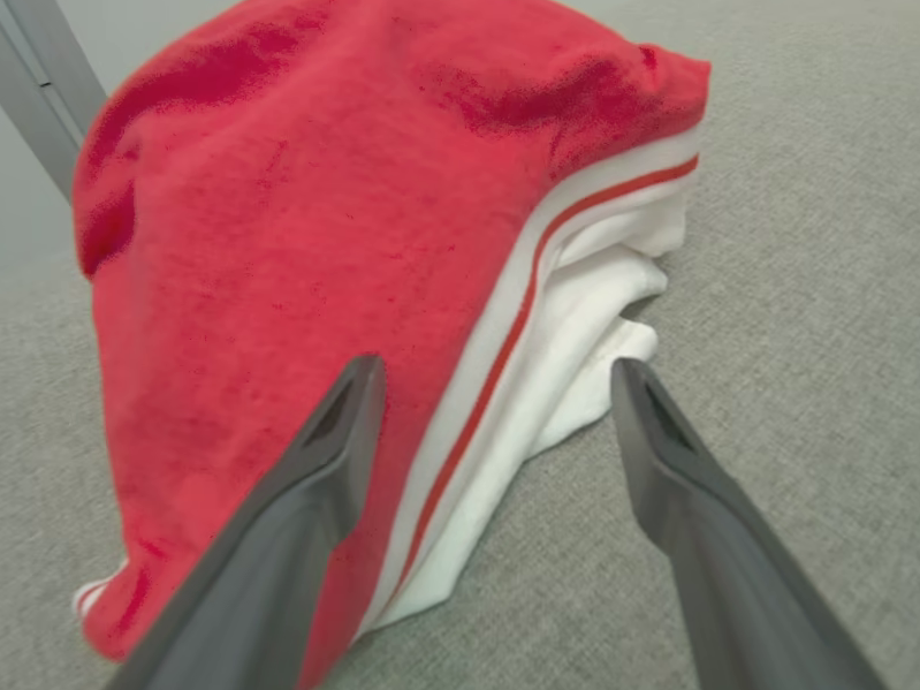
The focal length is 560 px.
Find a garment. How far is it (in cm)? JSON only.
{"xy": [359, 157], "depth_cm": 11.7}
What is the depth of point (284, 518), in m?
0.072
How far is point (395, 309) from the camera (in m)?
0.112
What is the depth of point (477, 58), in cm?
13.0
